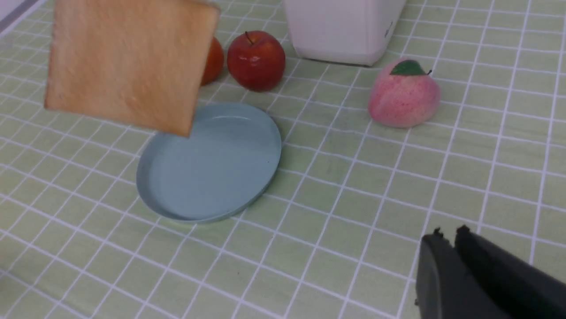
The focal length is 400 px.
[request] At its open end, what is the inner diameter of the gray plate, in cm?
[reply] 17.5 cm
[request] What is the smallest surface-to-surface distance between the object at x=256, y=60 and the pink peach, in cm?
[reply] 14.3 cm
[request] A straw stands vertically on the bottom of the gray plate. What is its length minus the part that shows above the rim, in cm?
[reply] 1.3 cm
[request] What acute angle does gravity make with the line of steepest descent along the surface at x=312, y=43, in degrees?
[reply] 2°
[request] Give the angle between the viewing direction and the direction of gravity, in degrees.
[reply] 40°
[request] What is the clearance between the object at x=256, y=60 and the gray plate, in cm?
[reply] 2.3 cm
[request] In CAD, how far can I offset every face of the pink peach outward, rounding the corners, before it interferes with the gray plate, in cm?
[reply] 11.3 cm
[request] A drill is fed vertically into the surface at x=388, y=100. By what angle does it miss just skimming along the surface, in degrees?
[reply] 29°
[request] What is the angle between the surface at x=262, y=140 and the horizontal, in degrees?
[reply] 7°
